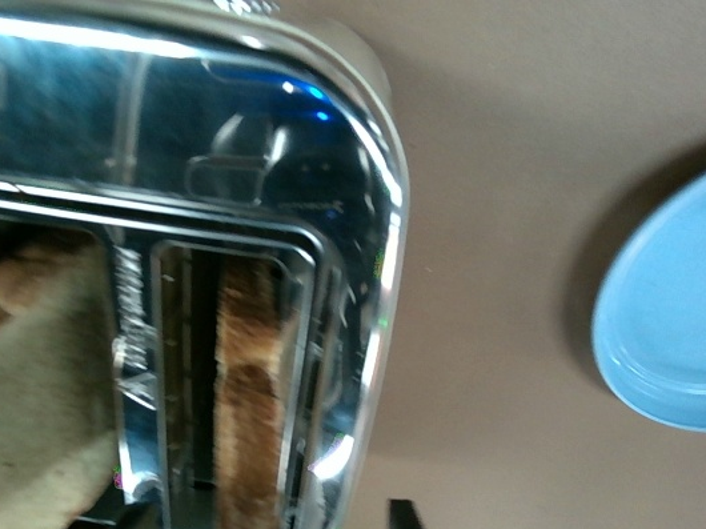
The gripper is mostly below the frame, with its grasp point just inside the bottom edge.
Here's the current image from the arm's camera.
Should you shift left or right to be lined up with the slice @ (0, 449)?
Left, judging by the image.
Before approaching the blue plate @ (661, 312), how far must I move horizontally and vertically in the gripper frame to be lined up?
Move 23.7 centimetres to the right and 5.6 centimetres up.
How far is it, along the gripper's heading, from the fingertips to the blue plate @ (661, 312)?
The blue plate @ (661, 312): 16.8 centimetres.
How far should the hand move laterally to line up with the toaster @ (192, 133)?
Close to 1.6 centimetres to the left.
